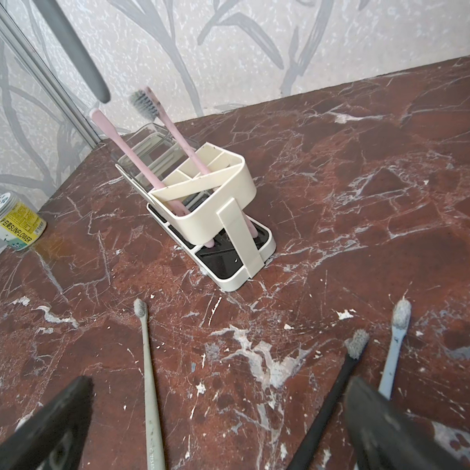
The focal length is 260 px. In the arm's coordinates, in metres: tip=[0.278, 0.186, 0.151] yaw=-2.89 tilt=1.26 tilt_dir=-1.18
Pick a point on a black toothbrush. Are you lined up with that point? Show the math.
Black toothbrush: pixel (317, 429)
Spot straight below the gripper: (295, 448)
Error right in the image ≈ 0.018 m
Error up in the image ≈ 0.010 m
Image right, in the arm's axes = (cos(yaw), sin(yaw)) = (cos(-2.89), sin(-2.89)) = (-0.969, -0.249)
Image up, in the arm's axes = (-sin(yaw), cos(yaw)) = (0.249, -0.969)
Move = error right · image right + error up · image up = 0.018 · (-0.969, -0.249) + 0.010 · (0.249, -0.969) = (-0.015, -0.014) m
New position = tip + move = (0.278, 0.186) + (-0.015, -0.014) = (0.263, 0.172) m
Length of the move = √((-0.015)² + (-0.014)²) = 0.021 m
Lined up (within 0.02 m)? 0.021 ≥ 0.02, so no
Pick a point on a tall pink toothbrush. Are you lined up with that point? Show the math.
Tall pink toothbrush: pixel (143, 98)
Spot straight below the gripper: (295, 448)
Error right in the image ≈ -0.039 m
Error up in the image ≈ 0.174 m
Image right, in the arm's axes = (cos(yaw), sin(yaw)) = (cos(-2.89), sin(-2.89)) = (-0.969, -0.249)
Image up, in the arm's axes = (-sin(yaw), cos(yaw)) = (0.249, -0.969)
Move = error right · image right + error up · image up = -0.039 · (-0.969, -0.249) + 0.174 · (0.249, -0.969) = (0.081, -0.159) m
New position = tip + move = (0.278, 0.186) + (0.081, -0.159) = (0.359, 0.027) m
Length of the move = √(0.081² + (-0.159)²) = 0.178 m
Lined up (within 0.02 m)? 0.178 ≥ 0.02, so no
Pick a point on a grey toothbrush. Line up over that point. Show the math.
Grey toothbrush: pixel (156, 438)
Spot straight below the gripper: (295, 448)
Error right in the image ≈ -0.114 m
Error up in the image ≈ 0.012 m
Image right, in the arm's axes = (cos(yaw), sin(yaw)) = (cos(-2.89), sin(-2.89)) = (-0.969, -0.249)
Image up, in the arm's axes = (-sin(yaw), cos(yaw)) = (0.249, -0.969)
Move = error right · image right + error up · image up = -0.114 · (-0.969, -0.249) + 0.012 · (0.249, -0.969) = (0.113, 0.017) m
New position = tip + move = (0.278, 0.186) + (0.113, 0.017) = (0.391, 0.203) m
Length of the move = √(0.113² + 0.017²) = 0.114 m
Lined up before the move (within 0.02 m)? 0.114 ≥ 0.02, so no
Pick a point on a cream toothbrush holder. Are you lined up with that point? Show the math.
Cream toothbrush holder: pixel (216, 194)
Spot straight below the gripper: (295, 448)
Error right in the image ≈ -0.013 m
Error up in the image ≈ 0.146 m
Image right, in the arm's axes = (cos(yaw), sin(yaw)) = (cos(-2.89), sin(-2.89)) = (-0.969, -0.249)
Image up, in the arm's axes = (-sin(yaw), cos(yaw)) = (0.249, -0.969)
Move = error right · image right + error up · image up = -0.013 · (-0.969, -0.249) + 0.146 · (0.249, -0.969) = (0.049, -0.138) m
New position = tip + move = (0.278, 0.186) + (0.049, -0.138) = (0.327, 0.048) m
Length of the move = √(0.049² + (-0.138)²) = 0.146 m
Lined up (within 0.02 m)? 0.146 ≥ 0.02, so no
